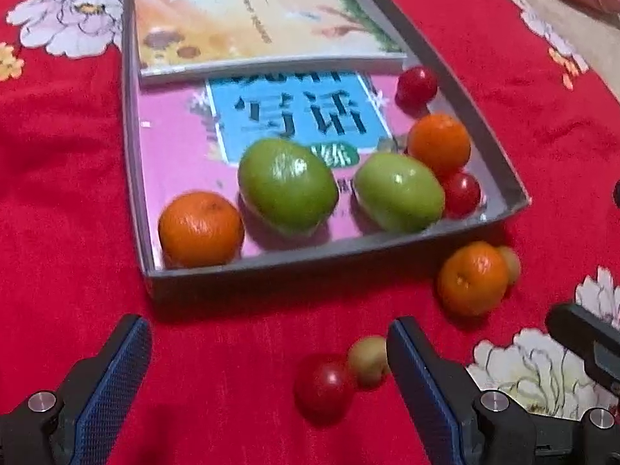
Operator: Which is the smaller object in reality, the large green fruit near (286, 184) or the red tomato near (325, 384)?
Robot: The red tomato.
Operator: how far and which way, in camera directions (left/right, up/down, forward/back), is the red tomato near (325, 384) from the large green fruit near (286, 184)? No need to be exact.
Robot: Right: 2 cm, then down: 9 cm, then back: 2 cm.
